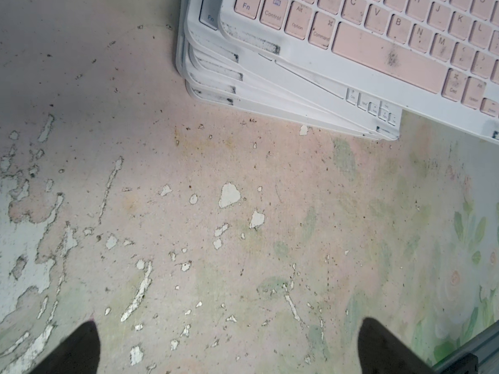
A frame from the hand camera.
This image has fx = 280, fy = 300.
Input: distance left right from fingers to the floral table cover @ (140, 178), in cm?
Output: Left by 6.2 cm
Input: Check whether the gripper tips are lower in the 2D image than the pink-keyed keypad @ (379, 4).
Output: Yes
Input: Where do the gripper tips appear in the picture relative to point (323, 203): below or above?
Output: Below
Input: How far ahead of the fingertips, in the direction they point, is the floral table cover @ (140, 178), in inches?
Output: About 4.1 in
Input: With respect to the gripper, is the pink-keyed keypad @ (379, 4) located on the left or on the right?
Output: Right
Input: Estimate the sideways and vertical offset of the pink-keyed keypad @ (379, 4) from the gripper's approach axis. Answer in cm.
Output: Right by 9.4 cm and up by 8.9 cm
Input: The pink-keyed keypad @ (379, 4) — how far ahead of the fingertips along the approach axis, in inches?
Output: About 5.4 in
